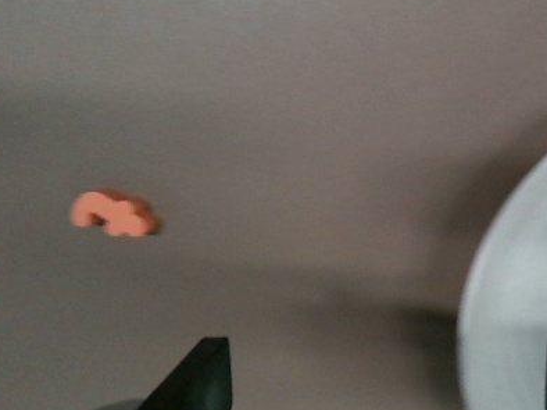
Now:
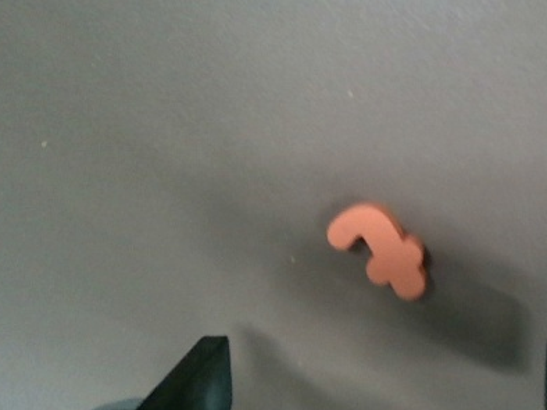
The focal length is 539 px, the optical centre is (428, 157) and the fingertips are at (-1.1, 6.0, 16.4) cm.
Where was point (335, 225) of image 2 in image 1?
[73, 213]
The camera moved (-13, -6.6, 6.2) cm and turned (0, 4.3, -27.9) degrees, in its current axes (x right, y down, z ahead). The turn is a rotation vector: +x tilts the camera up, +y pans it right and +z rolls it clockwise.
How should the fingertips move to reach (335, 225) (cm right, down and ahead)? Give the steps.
Same point in image 1: (73, 213)
Lens distortion: small
Without the rotation = (73, 213) rotated by (0, -4.3, 27.9) degrees = (29, 24)
Parallax in x = 29 - 335 = -306 px
Pixels from centre = 29 - 428 = -399 px
Depth = (focal length * move right - pixels from centre * move ahead) / parallax = (539 * (-13) - (-399) * 6.2) / (-306) = (-7007 - (-2473.8)) / (-306) = -4533.2 / (-306) = 14.8 cm
Right of the camera = (x - centre x) * depth / focal length = (335 - 428) * 14.8 / 539 = -2.6 cm
Down from the camera = (y - centre y) * depth / focal length = (225 - 157) * 14.8 / 539 = 1.9 cm
From the fingertips = (right, down, depth) - fingertips = (-2.6, 1.9, 14.8) - (-1.1, 6.0, 16.4) = (-1.5, -4.1, -1.6) cm
Would the fingertips close on that exact spot? no
